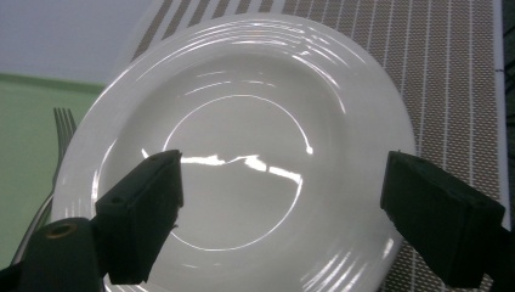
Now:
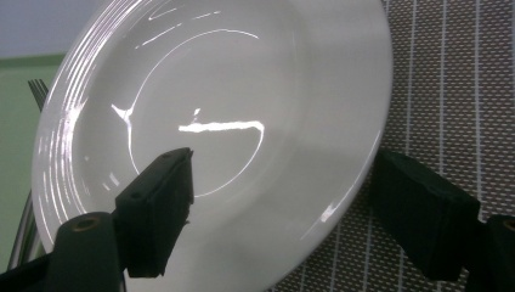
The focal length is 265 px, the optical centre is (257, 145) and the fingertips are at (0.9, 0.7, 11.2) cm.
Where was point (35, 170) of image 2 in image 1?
[57, 204]
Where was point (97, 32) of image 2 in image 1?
[136, 71]
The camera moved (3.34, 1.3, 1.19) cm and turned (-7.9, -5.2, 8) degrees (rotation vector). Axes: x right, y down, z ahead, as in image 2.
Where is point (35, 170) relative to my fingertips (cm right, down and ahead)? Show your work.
Same point in image 1: (57, 204)
Lens distortion: small
With the camera's turn undone = (57, 204) rotated by (7.9, 5.2, -8) degrees = (104, 188)
Parallax in x = 104 - 35 = 69 px
Pixels from centre = 104 - 257 = -153 px
Depth = (focal length · move right - pixels from centre · move ahead) / parallax = (265 · 3.34 - (-153) · 1.19) / 69 = (885.1 - (-182.07)) / 69 = 1067.17 / 69 = 15.5 cm
Right of the camera = (x - centre x) · depth / focal length = (35 - 257) · 15.5 / 265 = -13.0 cm
Down from the camera = (y - centre y) · depth / focal length = (170 - 145) · 15.5 / 265 = 1.5 cm
From the fingertips = (right, down, depth) - fingertips = (-13.0, 1.5, 15.5) - (0.9, 0.7, 11.2) = (-13.9, 0.8, 4.3) cm
Between the fingers? no
